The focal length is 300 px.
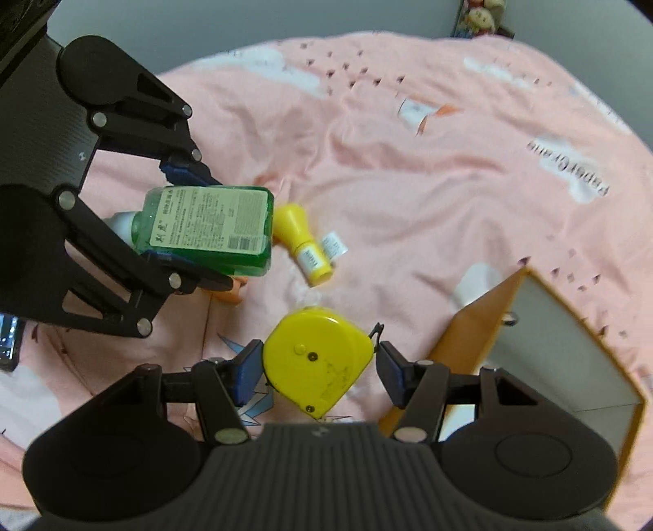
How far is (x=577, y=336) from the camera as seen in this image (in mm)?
176

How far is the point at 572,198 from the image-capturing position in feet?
1.14

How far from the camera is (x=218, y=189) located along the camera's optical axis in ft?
0.47

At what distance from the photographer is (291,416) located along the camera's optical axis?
0.25m

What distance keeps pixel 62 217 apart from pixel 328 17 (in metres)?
1.47

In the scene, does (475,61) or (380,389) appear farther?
(475,61)

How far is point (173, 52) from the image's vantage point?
813mm

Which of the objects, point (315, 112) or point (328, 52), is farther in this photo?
point (328, 52)

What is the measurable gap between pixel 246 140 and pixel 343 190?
0.375 feet

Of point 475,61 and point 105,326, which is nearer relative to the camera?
point 105,326

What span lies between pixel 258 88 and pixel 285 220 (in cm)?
15.4

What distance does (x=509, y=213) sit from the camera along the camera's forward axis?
28.3cm

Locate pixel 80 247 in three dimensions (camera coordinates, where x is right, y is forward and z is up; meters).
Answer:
(-0.084, 0.083, 0.010)

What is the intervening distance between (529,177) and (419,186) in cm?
21.5

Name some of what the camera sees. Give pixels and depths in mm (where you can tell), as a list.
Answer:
- small white tag (335, 245): 270 mm
- yellow tape measure (314, 360): 130 mm
- yellow bottle (302, 241): 278 mm
- dark phone (8, 343)
- orange box (469, 343): 186 mm

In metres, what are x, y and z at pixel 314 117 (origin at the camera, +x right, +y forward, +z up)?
(-0.006, 0.323, 0.185)

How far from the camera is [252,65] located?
307 mm

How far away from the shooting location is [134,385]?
75 millimetres
